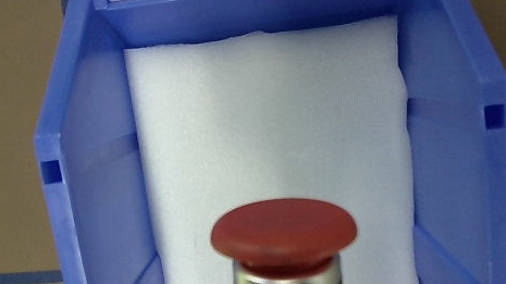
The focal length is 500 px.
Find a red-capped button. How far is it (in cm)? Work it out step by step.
Pixel: (283, 231)
Edges: (211, 237), (355, 237)
Size in the image = 355 - 211 = 144 px
True size: about 4.1 cm
Distance = focal length * true size / size in the image = 500 * 4.1 / 144 = 14.2 cm
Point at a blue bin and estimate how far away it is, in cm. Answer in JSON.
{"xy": [82, 171], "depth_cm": 24.0}
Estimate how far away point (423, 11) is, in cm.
26.3
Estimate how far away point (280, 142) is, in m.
0.321
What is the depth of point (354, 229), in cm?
14.8
